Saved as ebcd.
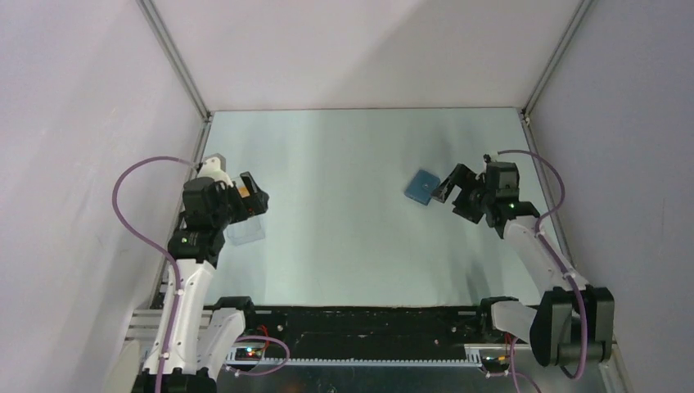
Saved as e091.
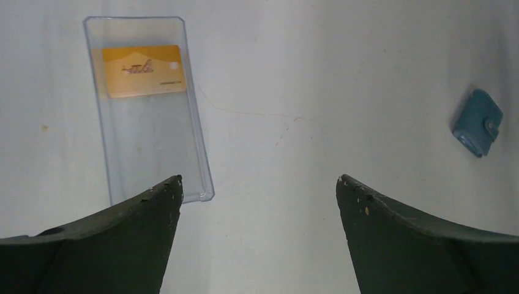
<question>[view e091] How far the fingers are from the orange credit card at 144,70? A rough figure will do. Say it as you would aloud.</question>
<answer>twenty-four centimetres</answer>
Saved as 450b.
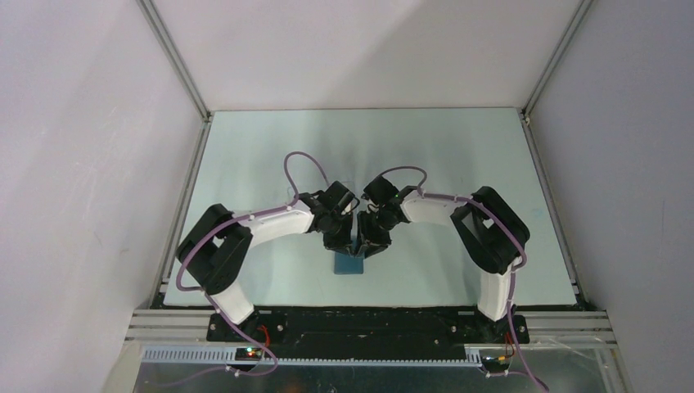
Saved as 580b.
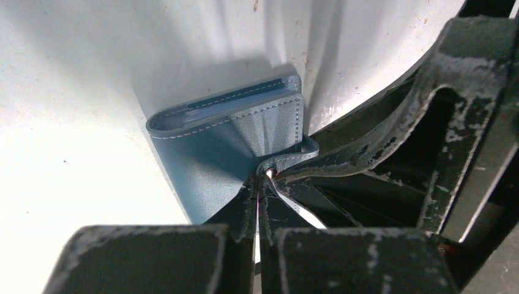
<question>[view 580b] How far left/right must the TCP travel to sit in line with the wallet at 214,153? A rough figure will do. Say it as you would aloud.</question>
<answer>two centimetres to the left</answer>
